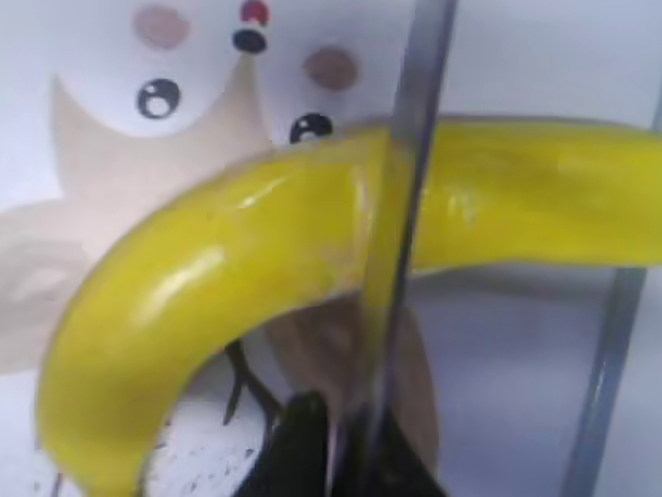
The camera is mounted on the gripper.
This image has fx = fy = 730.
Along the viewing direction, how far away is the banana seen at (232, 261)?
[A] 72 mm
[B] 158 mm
[B]
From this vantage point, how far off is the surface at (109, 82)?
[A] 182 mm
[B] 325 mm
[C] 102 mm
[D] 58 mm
[A]
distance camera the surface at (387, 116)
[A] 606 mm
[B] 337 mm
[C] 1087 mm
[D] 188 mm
[D]
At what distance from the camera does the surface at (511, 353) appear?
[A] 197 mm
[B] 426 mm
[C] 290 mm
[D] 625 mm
[A]
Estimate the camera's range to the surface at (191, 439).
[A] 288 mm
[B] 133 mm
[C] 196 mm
[C]
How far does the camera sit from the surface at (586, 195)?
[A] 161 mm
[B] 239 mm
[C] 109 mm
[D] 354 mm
[A]
